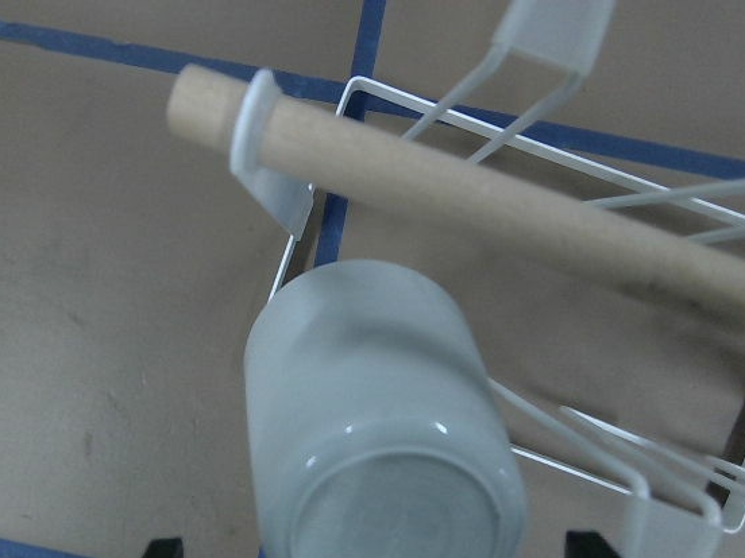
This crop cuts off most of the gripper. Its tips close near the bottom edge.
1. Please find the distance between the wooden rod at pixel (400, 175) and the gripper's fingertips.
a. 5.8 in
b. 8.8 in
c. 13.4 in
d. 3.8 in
d. 3.8 in
